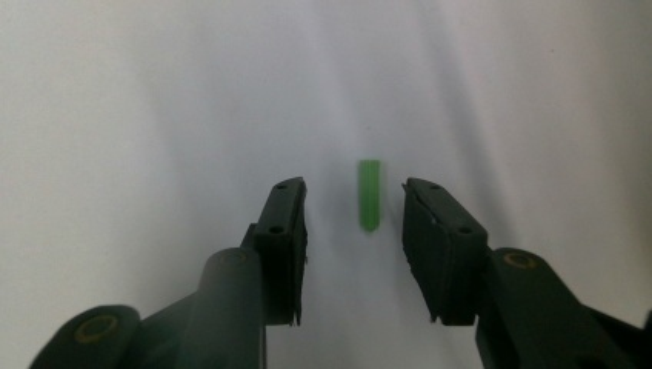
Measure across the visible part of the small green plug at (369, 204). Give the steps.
Actual size ≈ 2.6 cm
Opposite edges: (369, 160), (369, 231)
Size in pixels = 231 − 160 = 71 px
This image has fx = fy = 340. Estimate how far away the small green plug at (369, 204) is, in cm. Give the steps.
Distance = focal length × actual size ÷ size in pixels = 340 × 2.6 ÷ 71 = 12.5 cm
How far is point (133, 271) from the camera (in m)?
0.132
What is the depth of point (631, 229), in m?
0.117
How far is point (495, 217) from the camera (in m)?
0.121
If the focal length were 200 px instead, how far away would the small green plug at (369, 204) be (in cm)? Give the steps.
Distance = focal length × actual size ÷ size in pixels = 200 × 2.6 ÷ 71 = 7.3 cm
